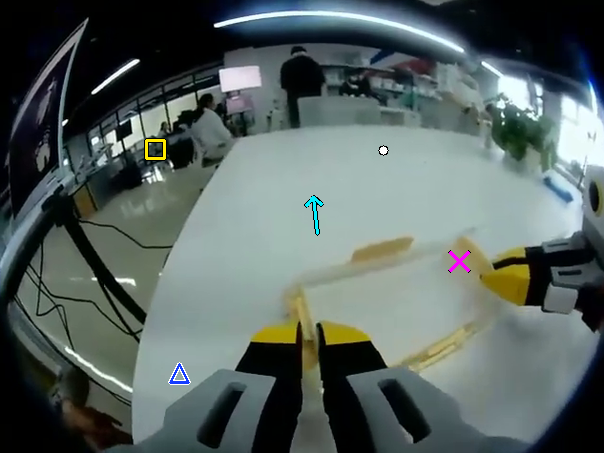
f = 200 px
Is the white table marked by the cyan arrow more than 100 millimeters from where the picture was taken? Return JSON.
{"value": true}

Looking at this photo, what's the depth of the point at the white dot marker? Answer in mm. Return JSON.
{"value_mm": 515}

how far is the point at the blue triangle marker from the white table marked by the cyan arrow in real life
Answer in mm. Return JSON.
{"value_mm": 288}

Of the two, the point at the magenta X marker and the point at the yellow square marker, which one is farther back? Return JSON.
{"value": "point at the yellow square marker"}

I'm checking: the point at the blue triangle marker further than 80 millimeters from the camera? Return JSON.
{"value": true}

